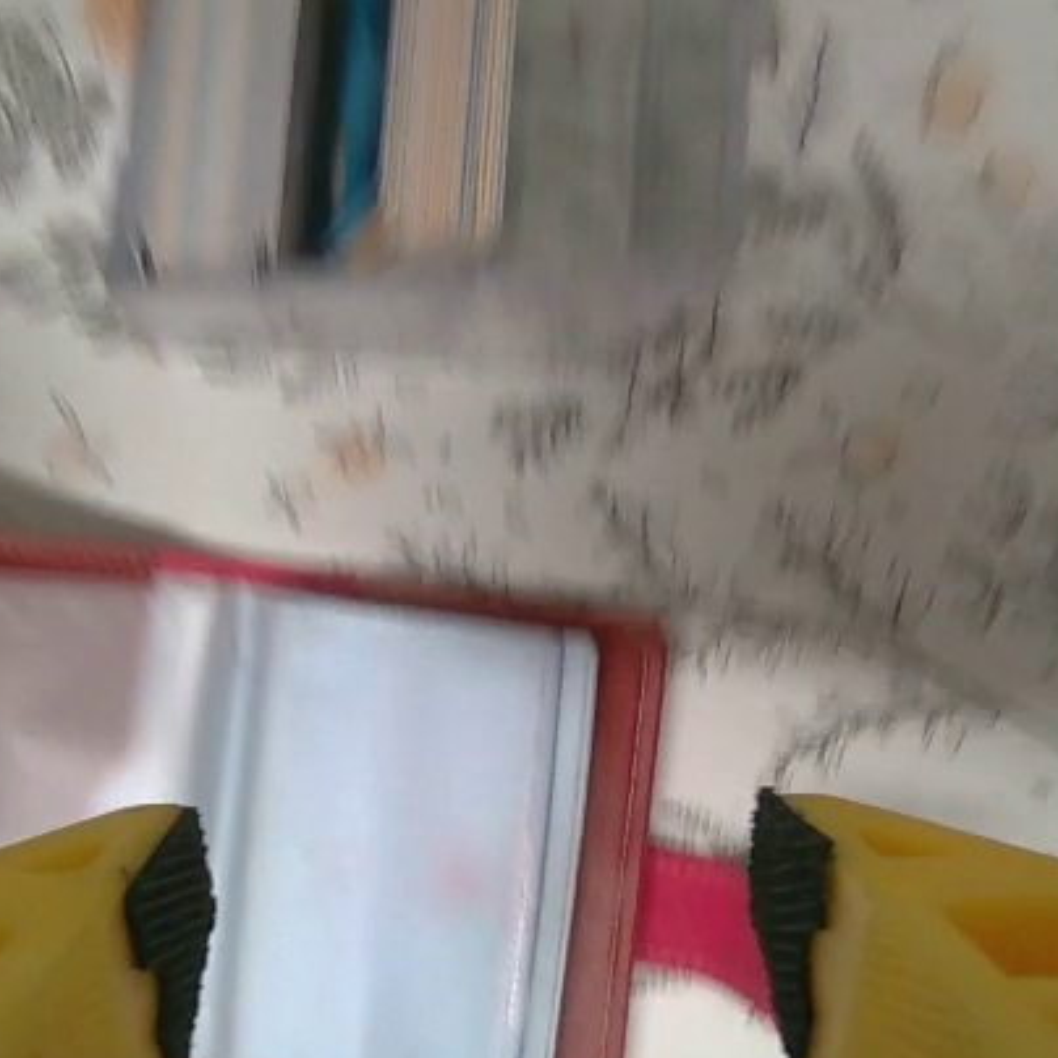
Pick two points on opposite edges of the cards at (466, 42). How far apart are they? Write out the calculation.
Real span: about 1.7 cm
Endpoints: (390, 36), (513, 47)
Apparent span = sqrt((513 - 390)^2 + (47 - 36)^2) = 123 px
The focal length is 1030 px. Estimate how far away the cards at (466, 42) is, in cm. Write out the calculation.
Distance from the camera = focal length * real span / apparent span = 1030 * 1.7 / 123 = 14.2 cm
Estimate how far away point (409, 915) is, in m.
0.19
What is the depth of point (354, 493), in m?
0.20
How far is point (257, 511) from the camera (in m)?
0.21
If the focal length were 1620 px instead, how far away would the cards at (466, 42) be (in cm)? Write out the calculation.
Distance from the camera = focal length * real span / apparent span = 1620 * 1.7 / 123 = 22.4 cm
